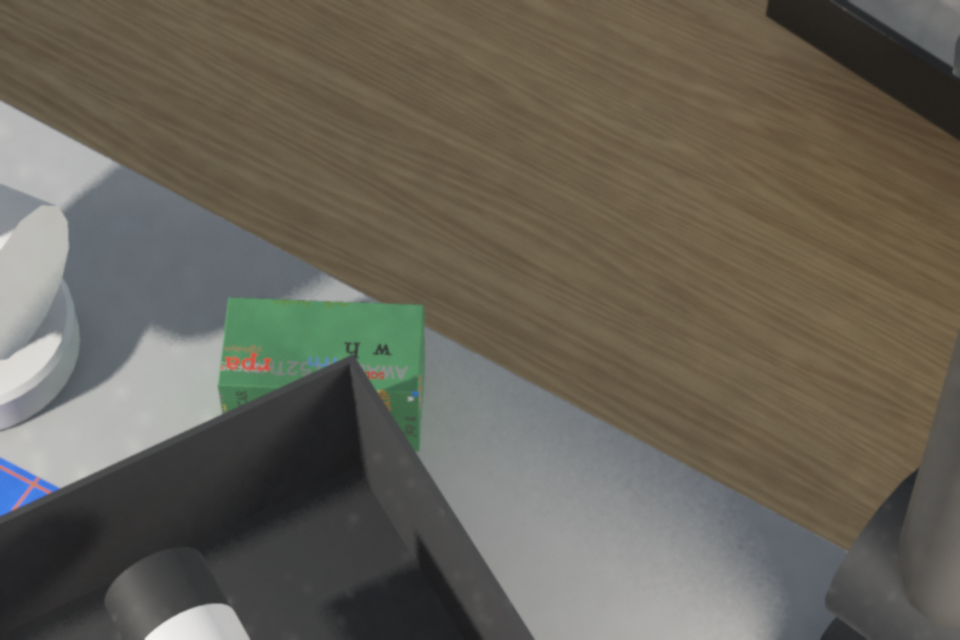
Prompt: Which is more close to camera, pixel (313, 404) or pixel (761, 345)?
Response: pixel (313, 404)

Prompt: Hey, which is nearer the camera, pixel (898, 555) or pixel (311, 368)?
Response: pixel (898, 555)

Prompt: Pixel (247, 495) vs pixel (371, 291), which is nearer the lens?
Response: pixel (247, 495)

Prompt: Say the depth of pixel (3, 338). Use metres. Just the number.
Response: 1.37

